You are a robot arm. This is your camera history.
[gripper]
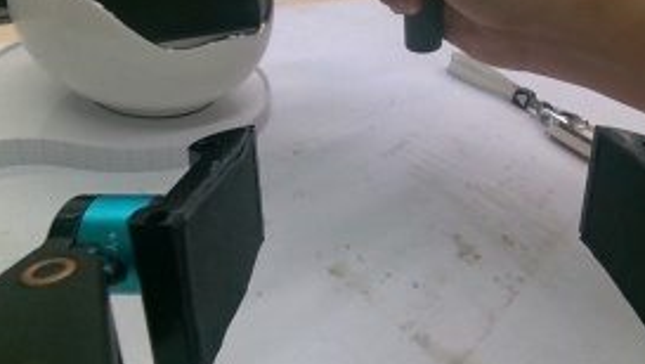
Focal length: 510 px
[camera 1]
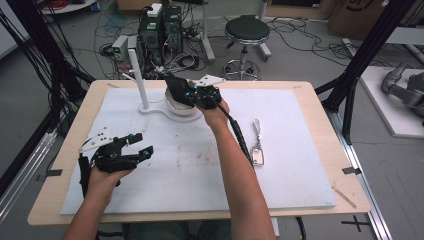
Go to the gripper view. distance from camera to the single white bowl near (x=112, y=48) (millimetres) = 252
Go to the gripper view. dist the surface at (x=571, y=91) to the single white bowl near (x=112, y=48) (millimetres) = 436
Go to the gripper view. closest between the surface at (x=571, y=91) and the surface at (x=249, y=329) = surface at (x=249, y=329)
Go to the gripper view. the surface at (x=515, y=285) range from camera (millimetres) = 261
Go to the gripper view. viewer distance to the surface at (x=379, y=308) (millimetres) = 236
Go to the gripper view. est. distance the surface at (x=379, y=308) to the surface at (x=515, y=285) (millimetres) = 79
